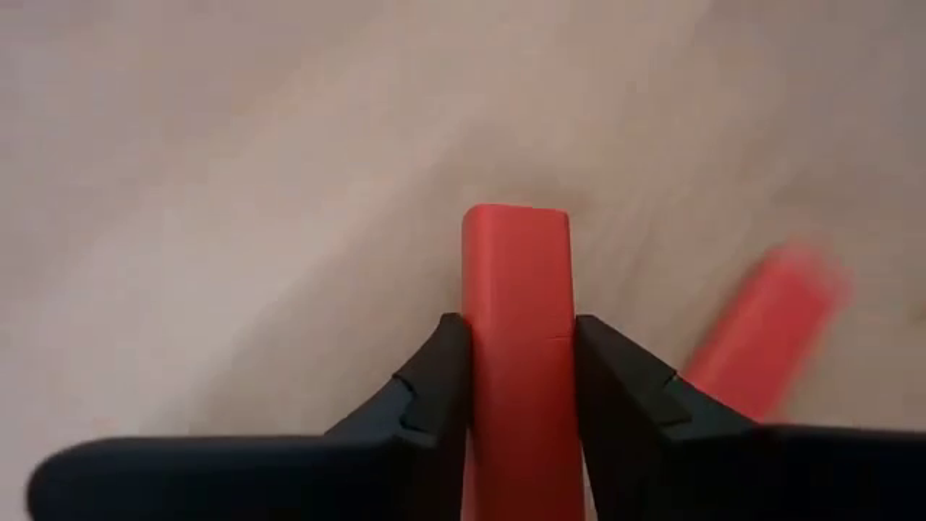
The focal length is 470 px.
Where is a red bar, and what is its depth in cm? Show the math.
Position in the image: (747, 362)
Opposite edges: (730, 304), (809, 353)
Apparent size = sqrt((809 - 730)^2 + (353 - 304)^2) = 93 px
Physical size: about 3.1 cm
Depth = focal length * physical size / apparent size = 470 * 3.1 / 93 = 15.7 cm
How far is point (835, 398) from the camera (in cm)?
15.4
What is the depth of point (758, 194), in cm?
16.8
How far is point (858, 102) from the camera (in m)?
0.186
